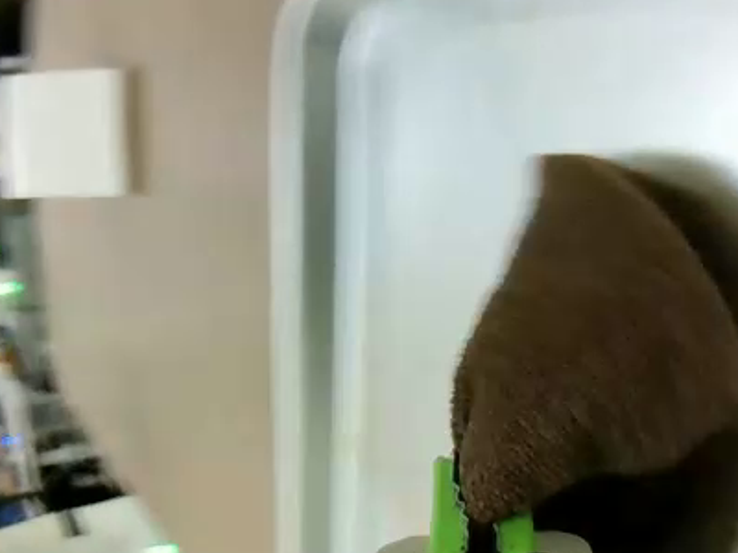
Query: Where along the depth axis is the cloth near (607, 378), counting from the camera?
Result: 4.7 in
